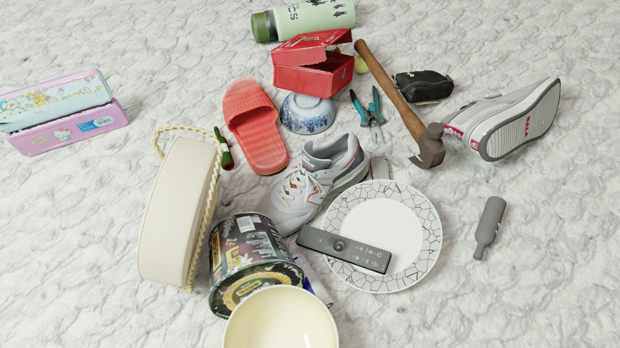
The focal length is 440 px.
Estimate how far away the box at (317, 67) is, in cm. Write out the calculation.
Edges: (272, 62), (354, 62)
Physical size parallel to the image plane ≈ 16.1 cm
Size in pixels = 354 − 272 = 82 px
Depth = focal length × physical size / size in pixels = 440 × 16.1 / 82 = 86.4 cm
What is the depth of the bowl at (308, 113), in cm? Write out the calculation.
Edges: (279, 113), (335, 113)
Physical size parallel to the image plane ≈ 11.0 cm
Size in pixels = 335 − 279 = 56 px
Depth = focal length × physical size / size in pixels = 440 × 11.0 / 56 = 86.4 cm
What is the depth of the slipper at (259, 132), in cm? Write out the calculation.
Edges: (232, 82), (283, 169)
Physical size parallel to the image plane ≈ 19.5 cm
Size in pixels = √((283 − 232)² + (169 − 82)²) = 101 px
Depth = focal length × physical size / size in pixels = 440 × 19.5 / 101 = 85.0 cm
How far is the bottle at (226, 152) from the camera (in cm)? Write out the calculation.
Edges: (216, 126), (225, 170)
Physical size parallel to the image plane ≈ 8.5 cm
Size in pixels = √((225 − 216)² + (170 − 126)²) = 45 px
Depth = focal length × physical size / size in pixels = 440 × 8.5 / 45 = 83.1 cm
